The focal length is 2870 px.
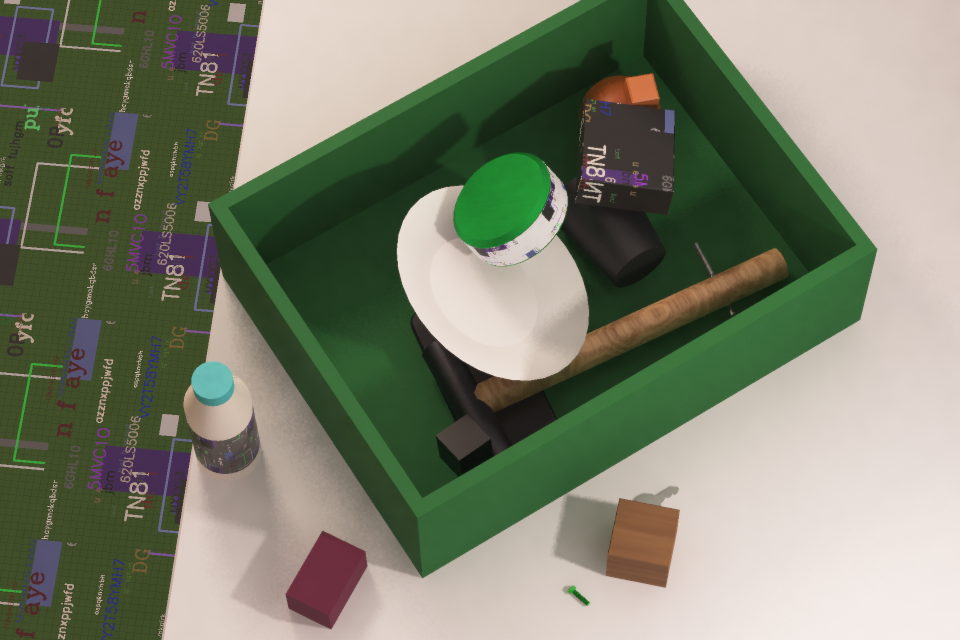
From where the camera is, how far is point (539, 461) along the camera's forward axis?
2.085 meters

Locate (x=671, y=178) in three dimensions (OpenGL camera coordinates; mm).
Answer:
(145, 107, -2181)

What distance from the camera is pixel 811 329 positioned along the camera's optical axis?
2.188 meters

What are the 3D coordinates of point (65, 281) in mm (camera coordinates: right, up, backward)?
(-467, 43, -3234)

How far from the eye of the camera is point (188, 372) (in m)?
3.183

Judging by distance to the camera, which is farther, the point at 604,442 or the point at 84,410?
the point at 84,410

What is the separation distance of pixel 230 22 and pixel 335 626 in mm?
1390

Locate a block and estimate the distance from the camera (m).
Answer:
(464,445), 2.117 m

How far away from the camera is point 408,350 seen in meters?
2.225

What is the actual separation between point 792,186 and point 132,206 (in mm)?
1260

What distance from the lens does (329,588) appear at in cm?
211.1

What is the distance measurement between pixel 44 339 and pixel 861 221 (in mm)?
1223

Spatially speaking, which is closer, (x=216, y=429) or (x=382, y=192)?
(x=216, y=429)

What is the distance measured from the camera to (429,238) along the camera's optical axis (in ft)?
7.125

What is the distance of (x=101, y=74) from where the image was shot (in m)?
3.352

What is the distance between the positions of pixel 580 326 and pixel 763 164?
19.1 cm

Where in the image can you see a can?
(510, 209)

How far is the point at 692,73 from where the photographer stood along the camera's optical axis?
2.256m

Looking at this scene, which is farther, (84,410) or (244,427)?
(84,410)
